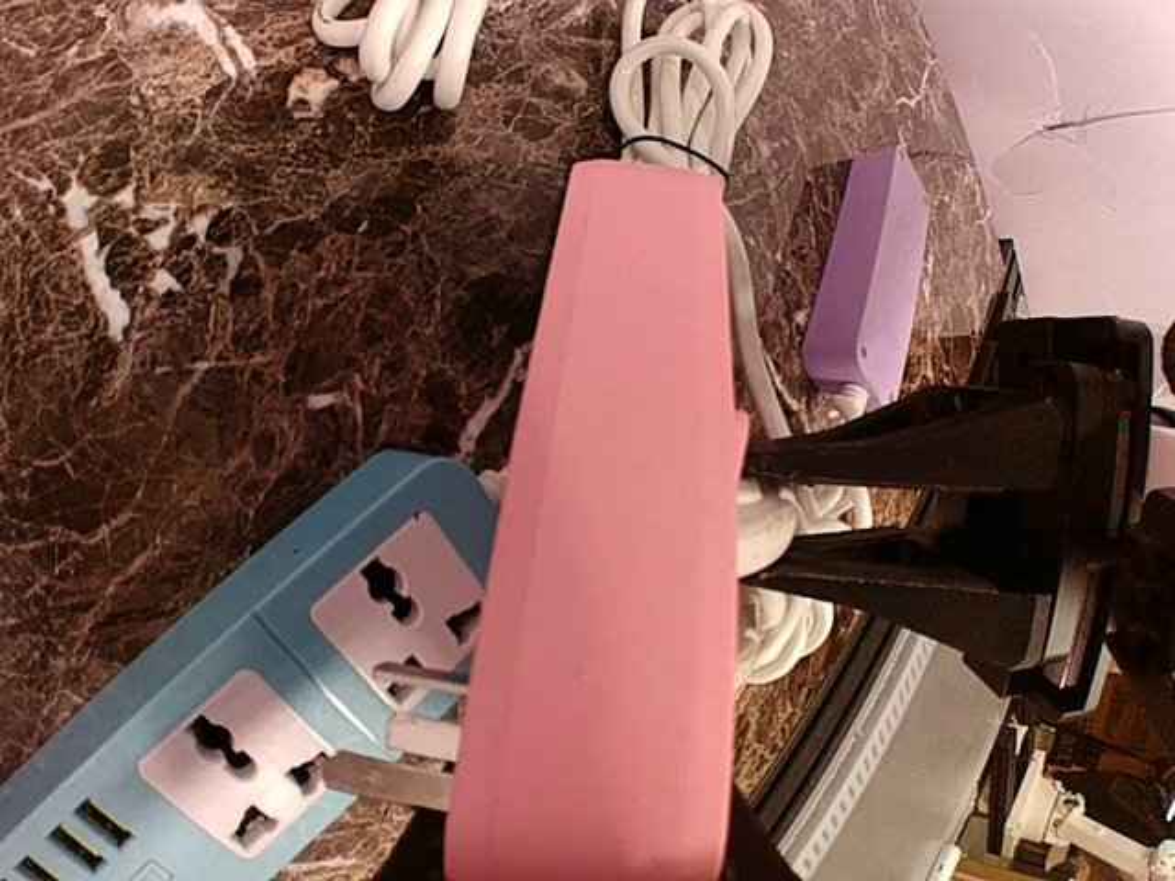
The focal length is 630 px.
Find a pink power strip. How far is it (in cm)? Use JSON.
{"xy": [597, 738], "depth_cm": 6.1}
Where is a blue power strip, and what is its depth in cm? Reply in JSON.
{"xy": [83, 817], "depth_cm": 8.1}
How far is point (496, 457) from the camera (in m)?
0.177
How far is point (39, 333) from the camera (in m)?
0.102
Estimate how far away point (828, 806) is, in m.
0.312
